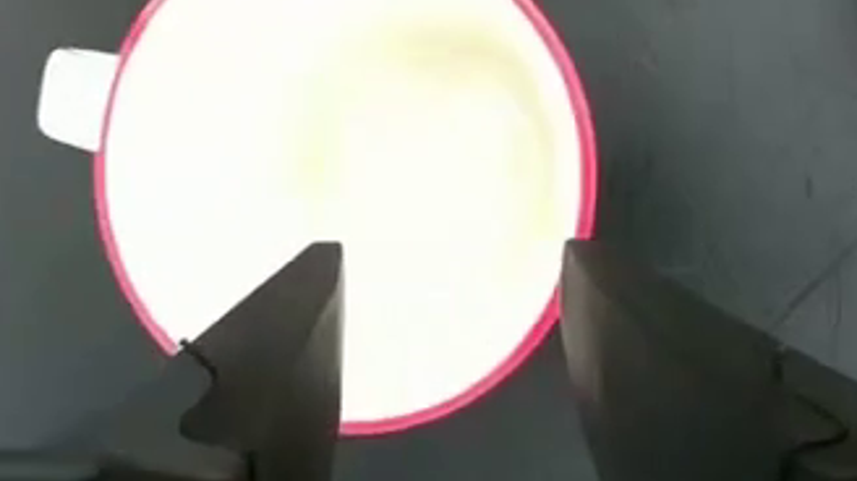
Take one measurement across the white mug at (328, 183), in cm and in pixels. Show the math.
True size ≈ 8.2 cm
Edge pixels: (137, 311), (555, 33)
Size in the image = √((555 − 137)² + (311 − 33)²) = 502 px
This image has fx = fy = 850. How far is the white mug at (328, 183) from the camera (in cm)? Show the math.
Distance from the camera = focal length × true size ÷ size in the image = 850 × 8.2 ÷ 502 = 13.9 cm
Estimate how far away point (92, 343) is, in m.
0.27
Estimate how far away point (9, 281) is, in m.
0.28
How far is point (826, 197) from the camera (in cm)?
21.2
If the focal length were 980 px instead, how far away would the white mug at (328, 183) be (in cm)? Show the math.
Distance from the camera = focal length × true size ÷ size in the image = 980 × 8.2 ÷ 502 = 16.0 cm
